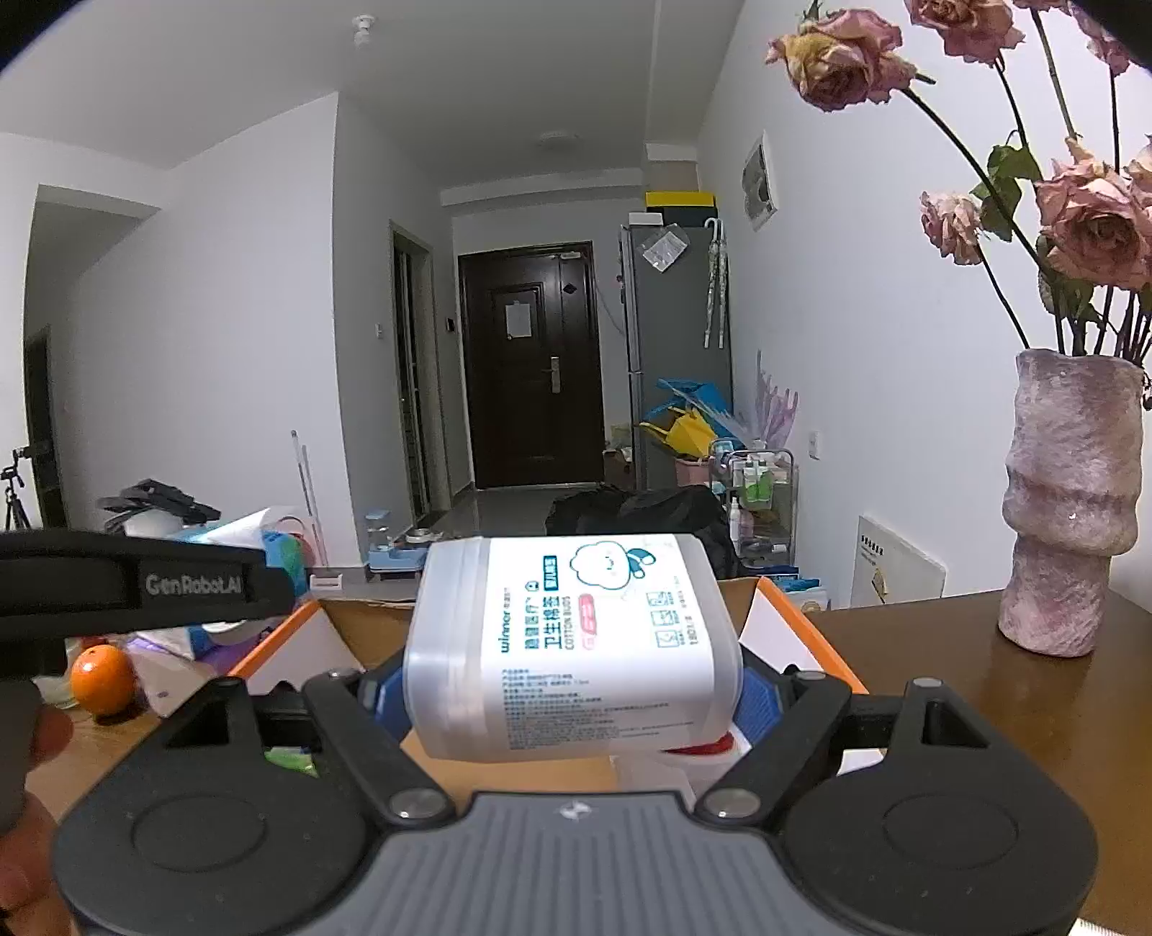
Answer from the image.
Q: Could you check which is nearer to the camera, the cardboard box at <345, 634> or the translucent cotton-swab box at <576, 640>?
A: The translucent cotton-swab box, I think.
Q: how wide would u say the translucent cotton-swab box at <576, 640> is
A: Maybe 74mm.
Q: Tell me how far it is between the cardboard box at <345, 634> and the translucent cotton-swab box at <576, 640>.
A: It's about 309mm.
